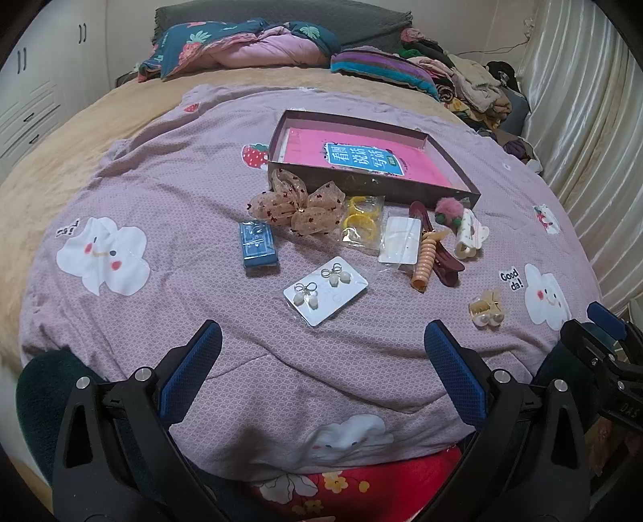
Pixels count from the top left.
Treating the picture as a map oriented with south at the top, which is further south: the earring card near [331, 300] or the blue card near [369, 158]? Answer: The blue card.
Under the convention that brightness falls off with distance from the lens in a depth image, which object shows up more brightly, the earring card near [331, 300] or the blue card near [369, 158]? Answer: The earring card.
